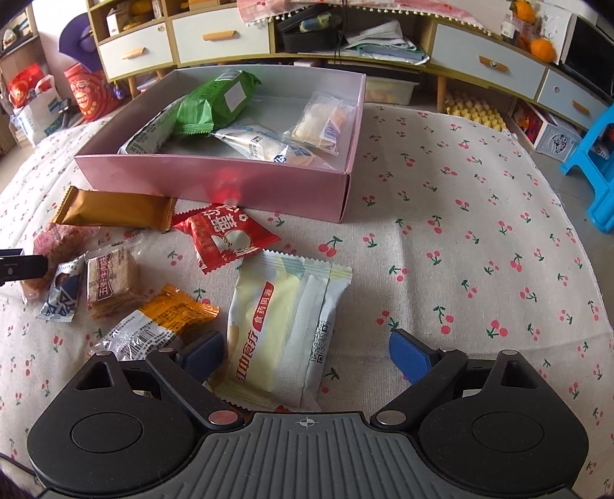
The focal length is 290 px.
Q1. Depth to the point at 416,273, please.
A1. About 0.179 m

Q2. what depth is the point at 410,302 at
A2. About 0.166 m

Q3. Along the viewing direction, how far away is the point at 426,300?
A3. About 0.168 m

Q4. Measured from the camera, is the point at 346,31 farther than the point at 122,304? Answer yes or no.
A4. Yes

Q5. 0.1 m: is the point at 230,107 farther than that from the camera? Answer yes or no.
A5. Yes

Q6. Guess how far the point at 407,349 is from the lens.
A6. About 0.113 m

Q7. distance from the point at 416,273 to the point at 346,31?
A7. About 1.015 m

